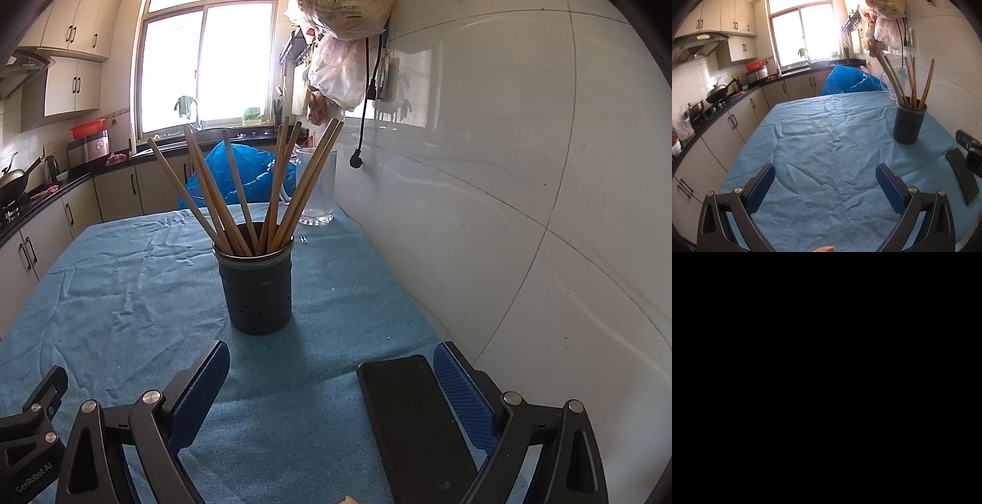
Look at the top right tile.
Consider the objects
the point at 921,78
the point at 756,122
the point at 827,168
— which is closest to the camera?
the point at 827,168

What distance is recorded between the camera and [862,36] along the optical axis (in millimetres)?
946

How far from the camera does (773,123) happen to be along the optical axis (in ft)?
1.435

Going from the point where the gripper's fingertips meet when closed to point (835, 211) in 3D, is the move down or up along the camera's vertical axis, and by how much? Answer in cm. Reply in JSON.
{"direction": "down", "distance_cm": 9.7}

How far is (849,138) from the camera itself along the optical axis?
0.307 m

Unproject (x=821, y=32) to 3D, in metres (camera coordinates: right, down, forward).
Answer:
(-0.084, -1.633, 1.496)

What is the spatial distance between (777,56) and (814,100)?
5.970 ft

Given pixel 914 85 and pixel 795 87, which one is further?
pixel 795 87

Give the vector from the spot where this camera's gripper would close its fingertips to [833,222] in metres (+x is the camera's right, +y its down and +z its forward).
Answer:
(0.012, 0.108, 0.013)

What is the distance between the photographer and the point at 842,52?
1.652 m

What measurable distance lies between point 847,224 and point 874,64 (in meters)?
1.296

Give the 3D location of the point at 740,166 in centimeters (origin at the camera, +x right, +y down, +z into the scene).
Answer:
(-24.1, 10.2, 26.3)

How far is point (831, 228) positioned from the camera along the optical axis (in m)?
0.134

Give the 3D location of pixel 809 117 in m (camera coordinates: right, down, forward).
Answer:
(-0.061, -0.047, 0.435)

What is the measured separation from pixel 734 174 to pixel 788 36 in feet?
7.221

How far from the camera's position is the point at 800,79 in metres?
1.399

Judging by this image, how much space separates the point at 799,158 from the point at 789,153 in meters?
0.036

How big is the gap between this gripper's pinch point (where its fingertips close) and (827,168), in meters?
0.116

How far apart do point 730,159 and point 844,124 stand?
1.023m

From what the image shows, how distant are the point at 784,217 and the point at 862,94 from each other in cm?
56.9

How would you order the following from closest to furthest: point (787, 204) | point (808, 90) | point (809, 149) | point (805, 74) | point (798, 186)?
point (787, 204), point (798, 186), point (809, 149), point (805, 74), point (808, 90)

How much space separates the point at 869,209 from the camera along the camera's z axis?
0.150 metres

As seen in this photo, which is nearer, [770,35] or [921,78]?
[921,78]

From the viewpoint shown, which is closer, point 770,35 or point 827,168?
point 827,168

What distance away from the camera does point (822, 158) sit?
0.264 metres

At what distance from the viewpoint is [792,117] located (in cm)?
44.8

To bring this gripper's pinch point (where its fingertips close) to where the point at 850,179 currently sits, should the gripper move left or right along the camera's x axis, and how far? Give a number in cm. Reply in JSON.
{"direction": "right", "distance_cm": 4.7}
